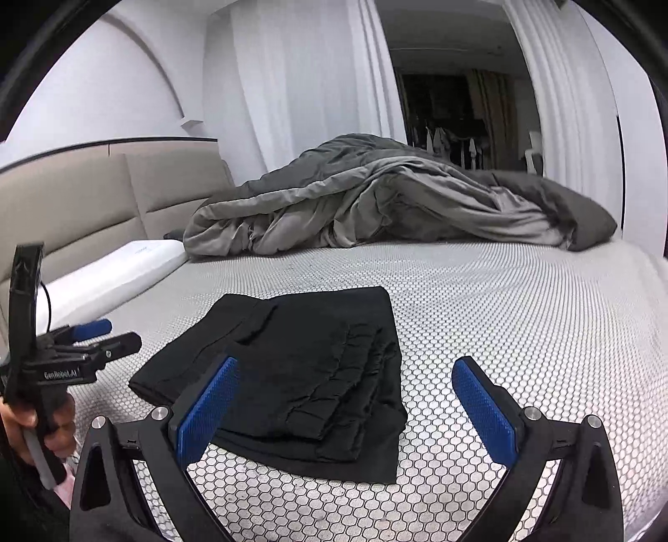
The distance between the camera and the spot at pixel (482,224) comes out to 26.5 inches.
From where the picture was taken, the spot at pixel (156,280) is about 28.1 inches away.
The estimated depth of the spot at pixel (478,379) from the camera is 3.4 inches.
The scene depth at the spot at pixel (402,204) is 29.0 inches.
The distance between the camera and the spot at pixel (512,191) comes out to 27.0 inches.
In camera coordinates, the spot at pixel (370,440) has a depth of 7.1 inches.
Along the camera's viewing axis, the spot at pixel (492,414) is 2.7 inches out.
